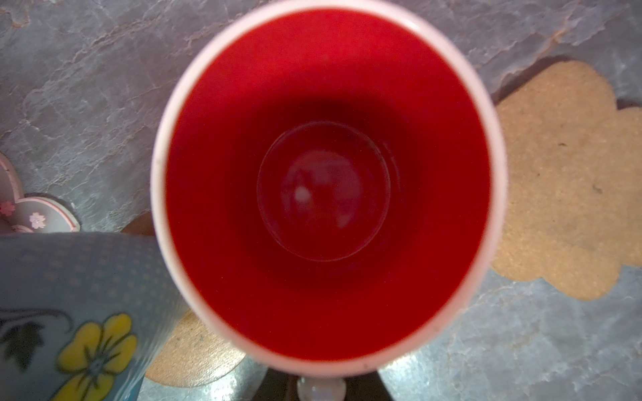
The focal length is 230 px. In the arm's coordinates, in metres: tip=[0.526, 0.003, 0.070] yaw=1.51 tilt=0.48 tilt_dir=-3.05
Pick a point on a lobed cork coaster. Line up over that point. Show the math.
Lobed cork coaster: at (571, 237)
Going straight down, the gripper lands at: (324, 280)
Offset right in the image ≈ 0.146 m
Offset up in the image ≈ 0.030 m
Image right, in the arm's axes = (cos(yaw), sin(yaw)) = (cos(1.51), sin(1.51)) = (0.061, 0.998)
Image up, in the arm's axes = (-sin(yaw), cos(yaw)) = (-0.998, 0.061)
Move = offset right * image right + offset up * image up = 0.146 * (0.061, 0.998) + 0.030 * (-0.998, 0.061) = (-0.021, 0.148) m
Target = tip + move = (0.526, 0.003) + (-0.021, 0.148) = (0.505, 0.151) m
Distance to move = sqrt((-0.021)^2 + 0.148^2) = 0.149 m
Lined up already (within 0.02 m)? 0.149 >= 0.02, so no
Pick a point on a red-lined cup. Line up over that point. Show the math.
Red-lined cup: at (328, 169)
Going straight down, the gripper lands at: (324, 280)
Offset right in the image ≈ 0.003 m
Offset up in the image ≈ 0.065 m
Image right, in the arm's axes = (cos(yaw), sin(yaw)) = (cos(1.51), sin(1.51)) = (0.061, 0.998)
Image up, in the arm's axes = (-sin(yaw), cos(yaw)) = (-0.998, 0.061)
Move = offset right * image right + offset up * image up = 0.003 * (0.061, 0.998) + 0.065 * (-0.998, 0.061) = (-0.065, 0.007) m
Target = tip + move = (0.526, 0.003) + (-0.065, 0.007) = (0.461, 0.010) m
Distance to move = sqrt((-0.065)^2 + 0.007^2) = 0.065 m
Lined up already (within 0.02 m)? 0.065 >= 0.02, so no
